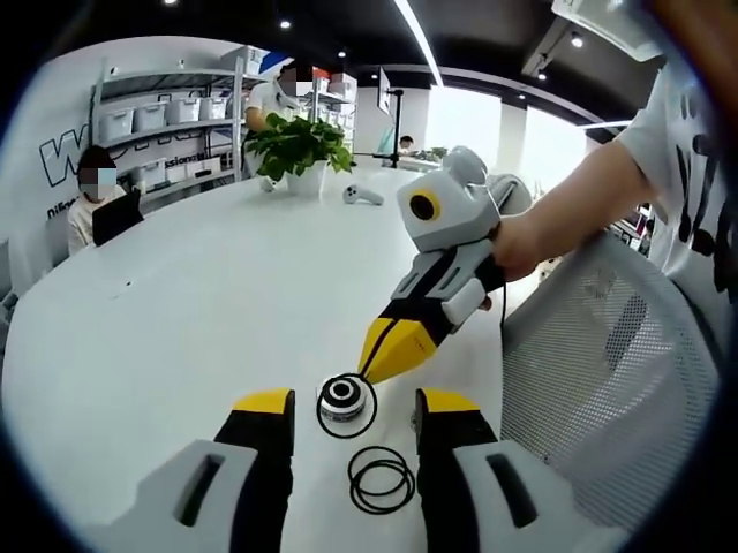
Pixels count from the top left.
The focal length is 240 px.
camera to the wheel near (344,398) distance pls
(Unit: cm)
17.6

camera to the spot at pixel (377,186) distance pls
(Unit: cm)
102.2

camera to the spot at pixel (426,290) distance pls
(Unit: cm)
19.1

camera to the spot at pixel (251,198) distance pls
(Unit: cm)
76.5

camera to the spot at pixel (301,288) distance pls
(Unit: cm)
33.6

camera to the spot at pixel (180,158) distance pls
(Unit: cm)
181.6

